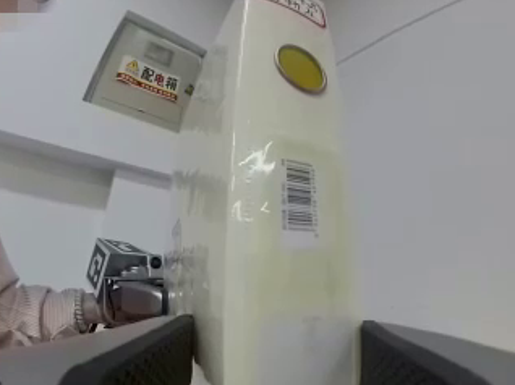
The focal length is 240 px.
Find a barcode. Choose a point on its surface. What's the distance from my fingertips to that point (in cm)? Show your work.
Where the fingertips would meet: pixel (260, 305), depth ≈ 10.7 cm
Barcode: pixel (300, 178), depth ≈ 9.9 cm
Forward = object depth - fingertip depth = 9.9 - 10.7 = -0.8 cm
Right of the fingertips ≈ 1.7 cm
Down from the fingertips ≈ -5.8 cm
Distance = sqrt(forward^2 + right^2 + down^2) = sqrt((-0.8)^2 + 1.7^2 + (-5.8)^2) = 6.1 cm
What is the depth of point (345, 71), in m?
1.058
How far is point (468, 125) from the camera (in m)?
0.658
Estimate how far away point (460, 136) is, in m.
0.673
